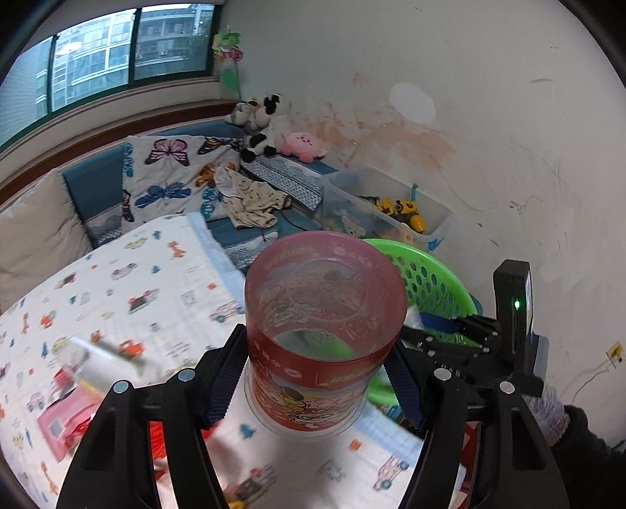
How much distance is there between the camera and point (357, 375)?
0.071 meters

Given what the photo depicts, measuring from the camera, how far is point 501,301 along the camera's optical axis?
0.146 metres

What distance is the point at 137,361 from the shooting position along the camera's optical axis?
225 mm

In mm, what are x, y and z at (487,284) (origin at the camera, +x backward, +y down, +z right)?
(-777, 69, 700)

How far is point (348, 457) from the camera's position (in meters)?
0.192

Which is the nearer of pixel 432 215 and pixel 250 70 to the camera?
pixel 432 215

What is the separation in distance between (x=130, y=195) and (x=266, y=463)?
1076 mm

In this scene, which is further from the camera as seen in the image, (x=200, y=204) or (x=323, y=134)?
(x=323, y=134)

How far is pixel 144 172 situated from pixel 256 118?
609 mm

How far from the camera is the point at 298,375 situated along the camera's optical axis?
2.71 inches

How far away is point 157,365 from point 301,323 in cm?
26.6

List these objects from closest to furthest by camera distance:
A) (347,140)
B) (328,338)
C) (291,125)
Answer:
(328,338) < (347,140) < (291,125)

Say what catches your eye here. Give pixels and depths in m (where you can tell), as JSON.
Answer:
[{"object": "red cup", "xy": [324, 333], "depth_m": 0.067}, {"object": "pink box", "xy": [65, 422]}]

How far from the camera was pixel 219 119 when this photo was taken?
1.087 metres

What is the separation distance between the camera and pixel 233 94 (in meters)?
1.287

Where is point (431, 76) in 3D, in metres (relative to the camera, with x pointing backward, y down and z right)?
(-0.582, -0.680, 0.429)

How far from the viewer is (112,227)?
81.2 centimetres

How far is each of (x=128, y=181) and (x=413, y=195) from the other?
1.170 metres
